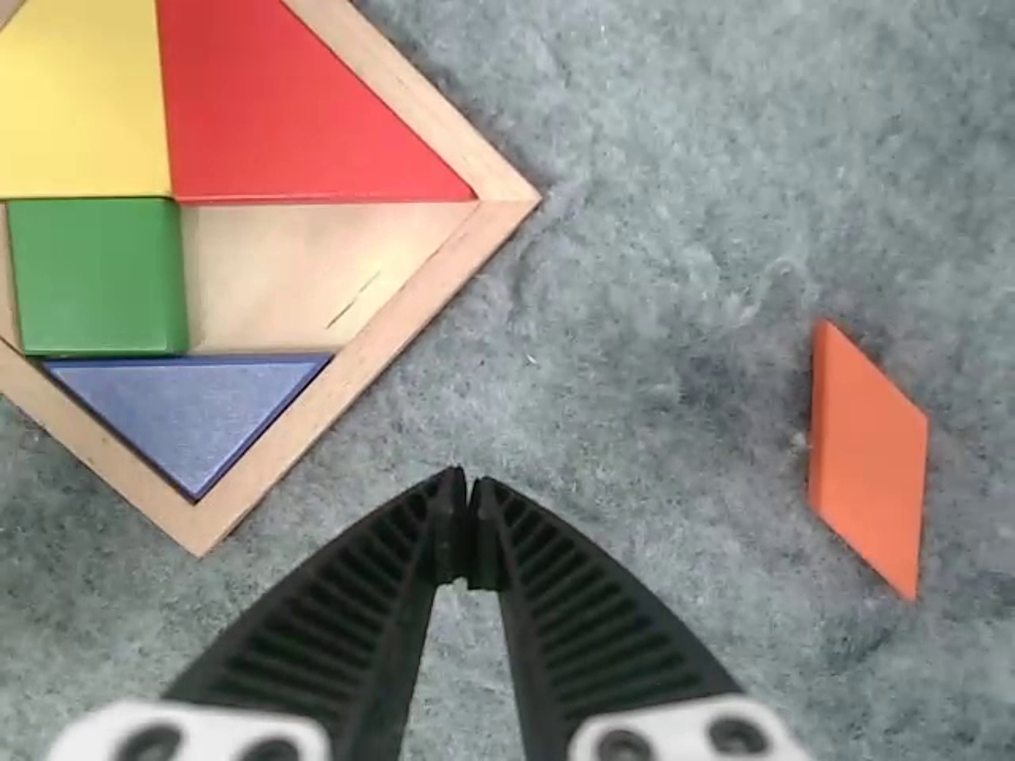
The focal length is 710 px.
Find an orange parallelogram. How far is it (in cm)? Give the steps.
Location: (866, 457)
Opposite edges: (810, 457), (927, 463)
Apparent span = √((927 − 810)² + (463 − 457)²) = 117 px
Real span ≈ 2.7 cm
Distance from the camera = focal length × real span ÷ apparent span = 710 × 2.7 ÷ 117 = 16.4 cm
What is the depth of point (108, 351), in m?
0.166
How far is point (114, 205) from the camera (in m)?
0.162
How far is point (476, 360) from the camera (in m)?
0.178
